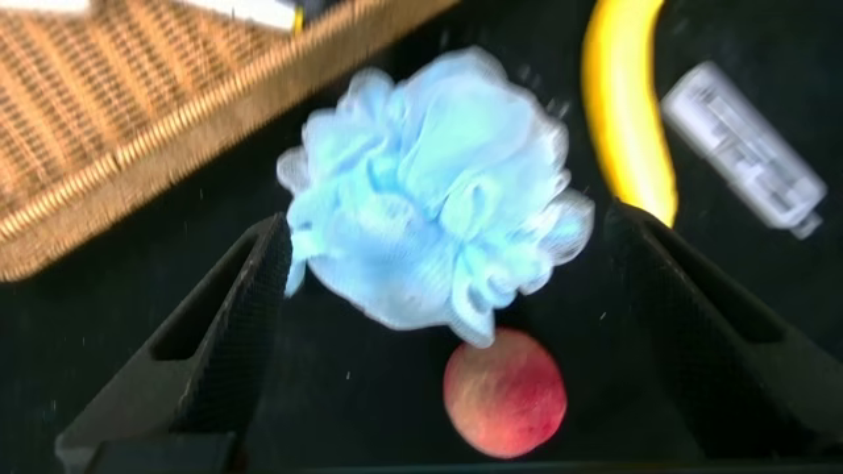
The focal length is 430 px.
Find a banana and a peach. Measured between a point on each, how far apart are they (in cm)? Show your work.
Banana: pixel (619, 91), depth ≈ 25.4 cm
Peach: pixel (505, 389), depth ≈ 22.6 cm
Difference in the image plane ≈ 18.4 cm
Depth difference = 25.4 - 22.6 = 2.8 cm
Distance = √(difference in the image plane² + depth difference²) = √(18.4² + 2.8²) = 18.6 cm
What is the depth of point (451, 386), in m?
0.243
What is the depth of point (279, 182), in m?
0.267
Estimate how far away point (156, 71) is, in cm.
25.1
